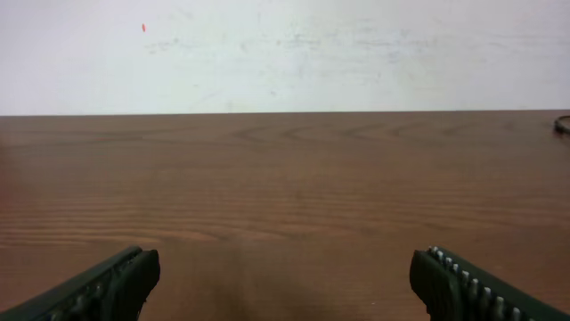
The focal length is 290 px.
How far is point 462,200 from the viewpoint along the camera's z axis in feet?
1.248

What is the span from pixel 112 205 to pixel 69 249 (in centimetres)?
7.0

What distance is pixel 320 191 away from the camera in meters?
0.392

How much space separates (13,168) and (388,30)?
26.17 inches

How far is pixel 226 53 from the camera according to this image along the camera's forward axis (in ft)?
1.803

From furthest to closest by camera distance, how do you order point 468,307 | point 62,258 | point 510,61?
point 510,61 > point 62,258 > point 468,307

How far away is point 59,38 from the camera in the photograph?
1.697ft

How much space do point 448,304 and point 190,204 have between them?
0.330 meters

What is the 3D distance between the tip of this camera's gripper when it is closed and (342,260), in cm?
22.1

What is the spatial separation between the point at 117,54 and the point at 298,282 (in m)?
0.526

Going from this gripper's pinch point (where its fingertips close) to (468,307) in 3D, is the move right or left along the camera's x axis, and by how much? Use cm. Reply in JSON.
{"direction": "right", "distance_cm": 4.7}

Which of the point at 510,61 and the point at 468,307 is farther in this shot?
the point at 510,61

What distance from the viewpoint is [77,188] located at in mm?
388

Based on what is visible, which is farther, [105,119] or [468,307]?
[105,119]

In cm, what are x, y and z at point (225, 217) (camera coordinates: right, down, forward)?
(-7.3, 6.7, 34.7)

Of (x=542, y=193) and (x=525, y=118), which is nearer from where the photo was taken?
(x=542, y=193)

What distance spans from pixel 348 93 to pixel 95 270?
0.589 meters

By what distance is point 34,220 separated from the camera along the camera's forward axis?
0.336 m

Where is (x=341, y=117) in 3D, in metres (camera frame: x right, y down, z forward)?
(0.113, -0.091, 0.603)

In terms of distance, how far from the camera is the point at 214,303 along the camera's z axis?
255 millimetres

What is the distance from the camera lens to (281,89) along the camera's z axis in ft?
1.951

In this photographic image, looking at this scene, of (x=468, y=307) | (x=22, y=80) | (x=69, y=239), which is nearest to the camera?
(x=468, y=307)

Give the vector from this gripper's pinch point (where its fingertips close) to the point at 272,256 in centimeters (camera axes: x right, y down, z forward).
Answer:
(-1.4, 6.5, 20.4)

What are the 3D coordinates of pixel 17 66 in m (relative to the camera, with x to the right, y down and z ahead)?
(-0.505, -0.177, 0.537)

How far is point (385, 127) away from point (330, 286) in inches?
14.86

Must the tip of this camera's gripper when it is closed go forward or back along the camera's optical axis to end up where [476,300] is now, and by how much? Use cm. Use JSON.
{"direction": "back", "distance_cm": 2.6}

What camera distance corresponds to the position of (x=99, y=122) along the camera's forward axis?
1.851 feet
